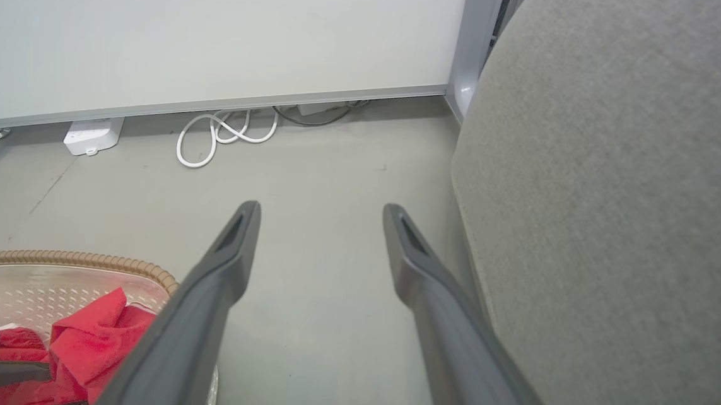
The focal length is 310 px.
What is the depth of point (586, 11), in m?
0.155
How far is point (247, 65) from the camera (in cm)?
50.6
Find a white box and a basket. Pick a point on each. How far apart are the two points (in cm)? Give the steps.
White box: pixel (93, 137), depth ≈ 59.9 cm
Basket: pixel (81, 260), depth ≈ 25.4 cm
Offset in the image plane ≈ 30.5 cm
Depth offset = 59.9 - 25.4 = 34.5 cm
Distance = sqrt(offset in the image plane^2 + depth offset^2) = sqrt(30.5^2 + 34.5^2) = 46.0 cm
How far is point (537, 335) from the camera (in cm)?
16.9
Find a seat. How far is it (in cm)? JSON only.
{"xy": [604, 191], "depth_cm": 12.9}
